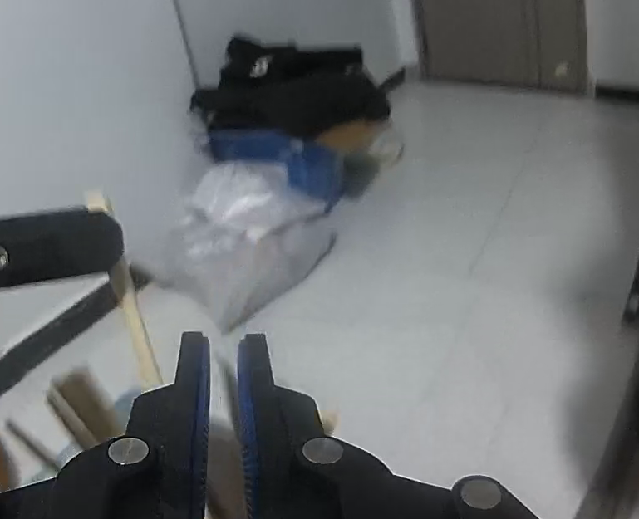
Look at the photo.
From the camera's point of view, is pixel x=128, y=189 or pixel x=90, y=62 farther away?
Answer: Pixel x=128, y=189.
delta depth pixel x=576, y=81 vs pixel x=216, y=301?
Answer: About 100.1 cm.
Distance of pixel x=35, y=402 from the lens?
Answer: About 96.0 cm.
